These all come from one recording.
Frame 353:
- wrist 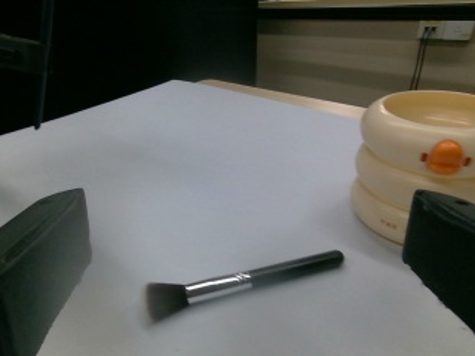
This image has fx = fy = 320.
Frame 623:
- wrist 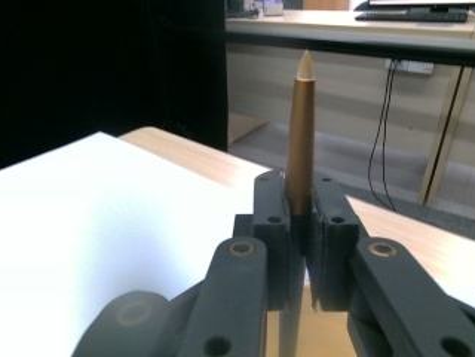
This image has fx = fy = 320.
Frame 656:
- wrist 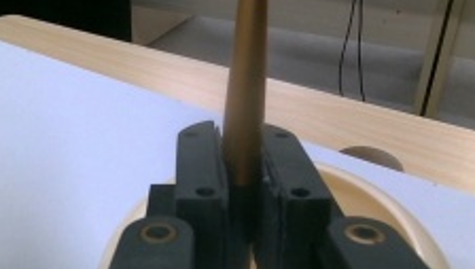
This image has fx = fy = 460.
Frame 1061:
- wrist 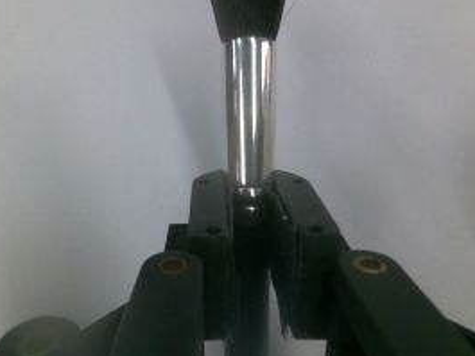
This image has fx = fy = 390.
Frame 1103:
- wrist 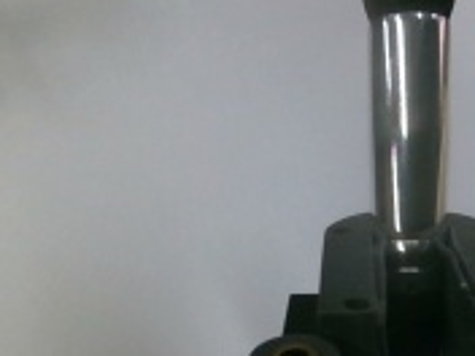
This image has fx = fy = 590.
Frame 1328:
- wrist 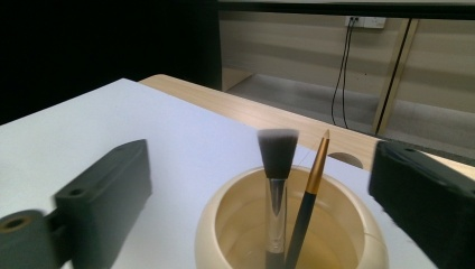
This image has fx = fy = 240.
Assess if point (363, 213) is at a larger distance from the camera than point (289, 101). No
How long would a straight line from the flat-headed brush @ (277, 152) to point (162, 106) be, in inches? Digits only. 14.3
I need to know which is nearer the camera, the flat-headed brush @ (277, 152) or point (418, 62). flat-headed brush @ (277, 152)
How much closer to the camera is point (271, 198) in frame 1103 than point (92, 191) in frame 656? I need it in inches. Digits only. 1.6
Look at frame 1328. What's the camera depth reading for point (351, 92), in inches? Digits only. 54.6
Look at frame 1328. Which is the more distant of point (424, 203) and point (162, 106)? point (162, 106)
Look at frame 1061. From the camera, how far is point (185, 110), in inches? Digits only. 6.2
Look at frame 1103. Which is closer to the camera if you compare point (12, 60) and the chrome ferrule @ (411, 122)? chrome ferrule @ (411, 122)
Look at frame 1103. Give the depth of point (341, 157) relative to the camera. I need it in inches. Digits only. 10.3
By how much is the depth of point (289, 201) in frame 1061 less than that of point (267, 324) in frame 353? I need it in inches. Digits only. 4.7
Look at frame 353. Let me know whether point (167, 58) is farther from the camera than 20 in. Yes
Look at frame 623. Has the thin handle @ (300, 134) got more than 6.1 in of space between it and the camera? No
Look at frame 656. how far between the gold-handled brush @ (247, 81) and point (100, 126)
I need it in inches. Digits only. 11.4
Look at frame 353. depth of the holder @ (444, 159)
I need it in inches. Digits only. 8.2
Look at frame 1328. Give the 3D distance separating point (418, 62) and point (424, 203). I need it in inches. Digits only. 54.0
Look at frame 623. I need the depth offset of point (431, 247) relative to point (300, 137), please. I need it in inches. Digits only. 10.0
